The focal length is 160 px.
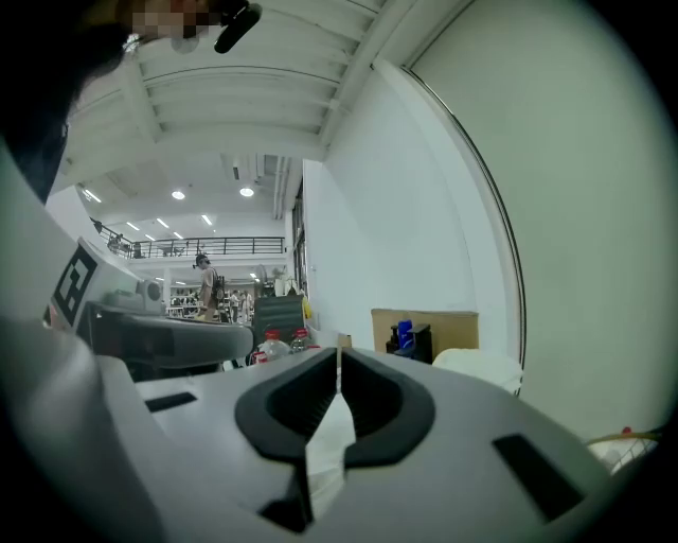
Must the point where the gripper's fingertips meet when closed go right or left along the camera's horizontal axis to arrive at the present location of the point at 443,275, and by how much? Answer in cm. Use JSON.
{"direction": "right", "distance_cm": 38.6}

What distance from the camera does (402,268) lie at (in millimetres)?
719

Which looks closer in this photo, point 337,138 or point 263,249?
point 337,138

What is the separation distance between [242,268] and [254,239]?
50.57 inches

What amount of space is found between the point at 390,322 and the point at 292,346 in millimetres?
936

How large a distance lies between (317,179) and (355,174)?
1.14 metres

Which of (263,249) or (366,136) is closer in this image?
(366,136)

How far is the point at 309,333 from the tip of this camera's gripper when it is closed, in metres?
1.63

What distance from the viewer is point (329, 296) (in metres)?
1.65

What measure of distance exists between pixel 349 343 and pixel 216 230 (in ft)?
22.13

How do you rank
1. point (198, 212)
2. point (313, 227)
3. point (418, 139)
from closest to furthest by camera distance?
1. point (418, 139)
2. point (313, 227)
3. point (198, 212)

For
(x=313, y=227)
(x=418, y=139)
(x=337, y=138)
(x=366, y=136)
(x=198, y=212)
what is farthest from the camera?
(x=198, y=212)

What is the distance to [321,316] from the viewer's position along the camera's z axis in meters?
1.96

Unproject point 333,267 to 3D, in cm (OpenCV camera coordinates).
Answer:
(-5.6, -1.2, 154.4)

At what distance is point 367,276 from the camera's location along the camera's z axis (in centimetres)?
100.1

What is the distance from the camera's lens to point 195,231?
492.6cm

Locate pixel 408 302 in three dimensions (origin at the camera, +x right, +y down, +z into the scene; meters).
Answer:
(0.314, 0.153, 0.682)

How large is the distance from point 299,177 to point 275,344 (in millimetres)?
4531

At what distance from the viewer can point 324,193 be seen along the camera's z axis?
1.74 meters

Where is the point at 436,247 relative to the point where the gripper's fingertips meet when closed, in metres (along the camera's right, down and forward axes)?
(0.375, -0.133, 0.436)

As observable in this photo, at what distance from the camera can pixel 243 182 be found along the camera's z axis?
14.453 ft

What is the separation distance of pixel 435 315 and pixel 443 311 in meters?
0.03

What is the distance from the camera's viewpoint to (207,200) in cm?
461.1

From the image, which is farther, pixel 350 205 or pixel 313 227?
pixel 313 227

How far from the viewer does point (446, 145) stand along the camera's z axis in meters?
0.42

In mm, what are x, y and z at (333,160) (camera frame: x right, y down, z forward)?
(-59, -1118, 1466)

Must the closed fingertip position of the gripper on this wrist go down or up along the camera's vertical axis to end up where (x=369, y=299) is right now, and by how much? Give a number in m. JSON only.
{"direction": "down", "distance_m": 0.138}
